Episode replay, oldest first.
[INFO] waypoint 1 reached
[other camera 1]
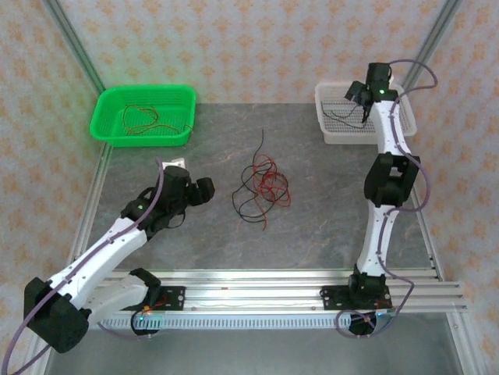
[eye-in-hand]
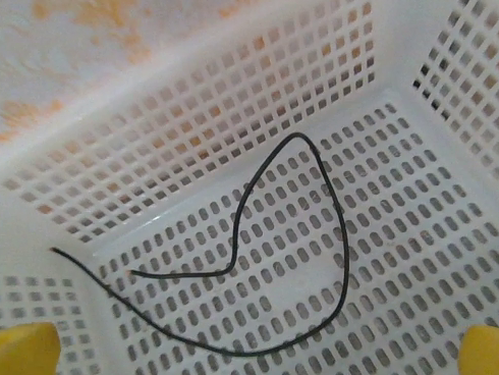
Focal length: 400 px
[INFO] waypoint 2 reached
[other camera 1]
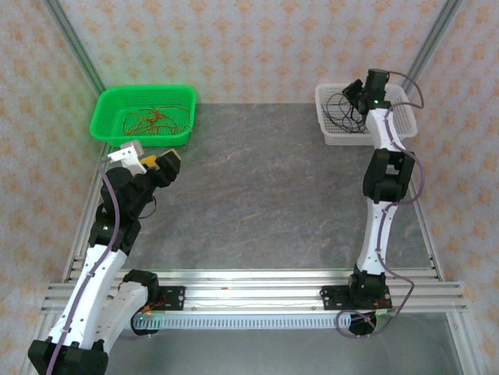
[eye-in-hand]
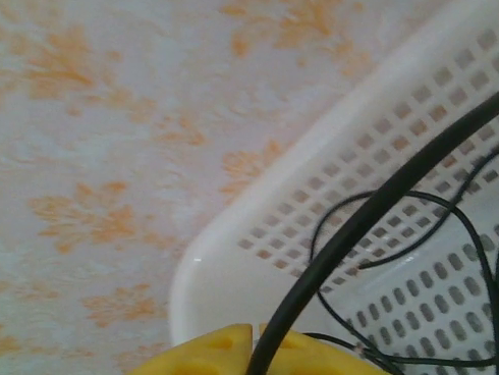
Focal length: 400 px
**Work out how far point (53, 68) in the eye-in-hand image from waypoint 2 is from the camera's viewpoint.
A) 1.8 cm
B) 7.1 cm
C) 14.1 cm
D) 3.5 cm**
C

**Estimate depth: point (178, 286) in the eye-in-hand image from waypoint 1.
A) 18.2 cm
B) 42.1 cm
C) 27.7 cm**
C

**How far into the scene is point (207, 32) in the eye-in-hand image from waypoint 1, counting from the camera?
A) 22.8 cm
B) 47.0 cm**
A

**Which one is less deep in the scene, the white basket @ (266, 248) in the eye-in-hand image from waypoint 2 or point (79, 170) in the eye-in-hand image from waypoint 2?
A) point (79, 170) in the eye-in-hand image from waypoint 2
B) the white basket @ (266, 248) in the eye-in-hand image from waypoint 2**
A

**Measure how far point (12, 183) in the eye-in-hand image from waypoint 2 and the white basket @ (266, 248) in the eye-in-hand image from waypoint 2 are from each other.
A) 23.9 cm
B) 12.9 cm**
B

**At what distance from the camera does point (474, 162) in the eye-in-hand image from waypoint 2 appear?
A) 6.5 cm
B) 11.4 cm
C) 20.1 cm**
C

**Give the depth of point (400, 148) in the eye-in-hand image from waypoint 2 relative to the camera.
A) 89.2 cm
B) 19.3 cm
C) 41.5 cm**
B

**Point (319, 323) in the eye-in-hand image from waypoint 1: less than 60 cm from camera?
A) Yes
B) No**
A

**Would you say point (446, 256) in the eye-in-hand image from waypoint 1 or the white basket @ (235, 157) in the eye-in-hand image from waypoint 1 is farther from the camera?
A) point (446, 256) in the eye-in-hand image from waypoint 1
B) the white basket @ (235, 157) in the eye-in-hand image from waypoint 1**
B

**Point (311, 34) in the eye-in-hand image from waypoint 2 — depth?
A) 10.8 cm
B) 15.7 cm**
B

